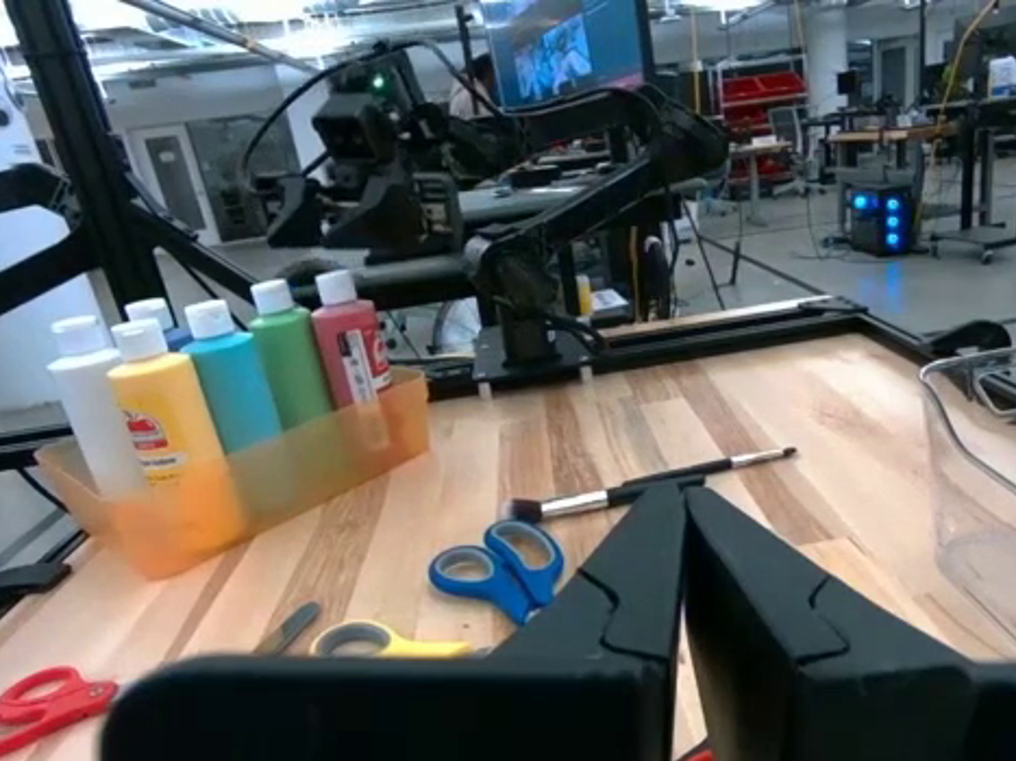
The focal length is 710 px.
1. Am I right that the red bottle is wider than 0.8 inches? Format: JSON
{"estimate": true}
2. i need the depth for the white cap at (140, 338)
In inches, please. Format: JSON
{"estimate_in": 18.1}
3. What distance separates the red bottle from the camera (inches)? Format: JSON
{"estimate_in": 21.5}
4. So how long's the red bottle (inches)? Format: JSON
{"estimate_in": 4.1}
